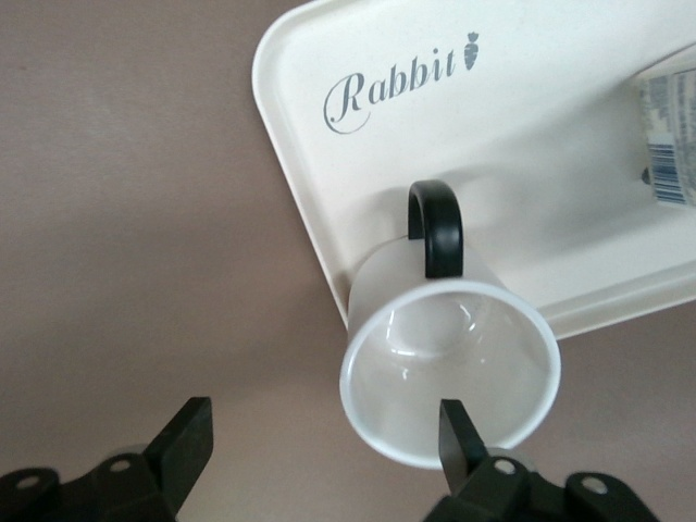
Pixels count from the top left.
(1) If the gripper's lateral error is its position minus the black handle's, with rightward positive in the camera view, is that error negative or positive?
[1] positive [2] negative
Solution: 2
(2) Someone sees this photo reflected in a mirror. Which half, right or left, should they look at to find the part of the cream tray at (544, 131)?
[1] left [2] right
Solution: 1
